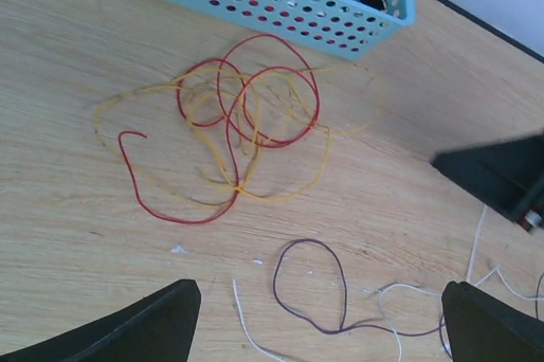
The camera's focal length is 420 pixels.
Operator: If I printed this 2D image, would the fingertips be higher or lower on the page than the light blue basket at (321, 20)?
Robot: lower
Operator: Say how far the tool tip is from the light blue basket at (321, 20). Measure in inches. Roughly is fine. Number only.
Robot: 13
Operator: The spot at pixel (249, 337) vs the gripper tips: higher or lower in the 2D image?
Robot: lower
